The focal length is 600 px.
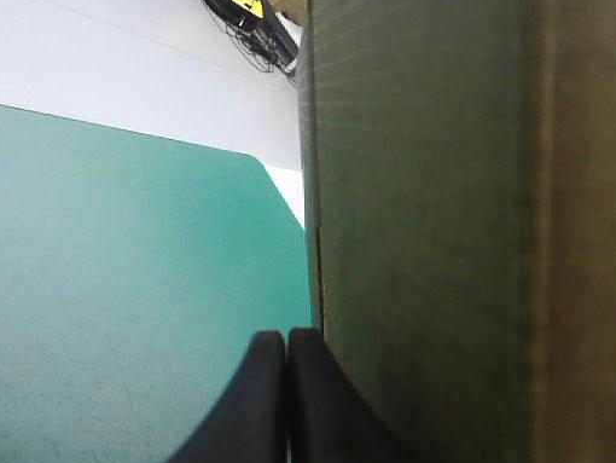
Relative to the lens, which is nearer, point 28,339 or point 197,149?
point 28,339

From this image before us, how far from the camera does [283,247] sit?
904mm

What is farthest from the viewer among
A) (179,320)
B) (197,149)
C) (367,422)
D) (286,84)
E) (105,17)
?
(286,84)

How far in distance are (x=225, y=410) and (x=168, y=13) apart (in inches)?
150.81

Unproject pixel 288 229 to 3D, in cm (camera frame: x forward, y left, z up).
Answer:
(95.5, 3.2, 0.4)

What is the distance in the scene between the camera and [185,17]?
3767 mm

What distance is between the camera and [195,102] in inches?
122.47

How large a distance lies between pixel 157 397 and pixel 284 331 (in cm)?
25.0

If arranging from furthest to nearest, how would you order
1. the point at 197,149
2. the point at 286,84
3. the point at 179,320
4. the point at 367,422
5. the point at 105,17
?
the point at 286,84 > the point at 105,17 > the point at 197,149 > the point at 179,320 > the point at 367,422

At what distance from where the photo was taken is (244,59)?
415.7cm

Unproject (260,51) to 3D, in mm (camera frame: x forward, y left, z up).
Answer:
(4582, 369, 1395)

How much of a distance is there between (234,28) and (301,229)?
381.0cm

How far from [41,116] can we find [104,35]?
2370 millimetres

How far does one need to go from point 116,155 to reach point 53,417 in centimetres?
35.8

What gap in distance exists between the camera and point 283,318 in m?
0.775

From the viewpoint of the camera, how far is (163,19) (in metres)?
3.469

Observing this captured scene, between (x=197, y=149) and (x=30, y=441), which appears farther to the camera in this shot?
(x=197, y=149)

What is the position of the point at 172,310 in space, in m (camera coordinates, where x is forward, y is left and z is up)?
(0.618, 0.142, -0.082)

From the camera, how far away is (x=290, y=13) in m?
4.960

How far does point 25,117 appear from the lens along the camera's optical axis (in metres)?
0.629

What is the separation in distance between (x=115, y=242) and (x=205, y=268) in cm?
12.9

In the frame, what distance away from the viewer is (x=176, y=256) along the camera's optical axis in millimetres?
684

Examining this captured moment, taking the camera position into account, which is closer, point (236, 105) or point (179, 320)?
point (179, 320)
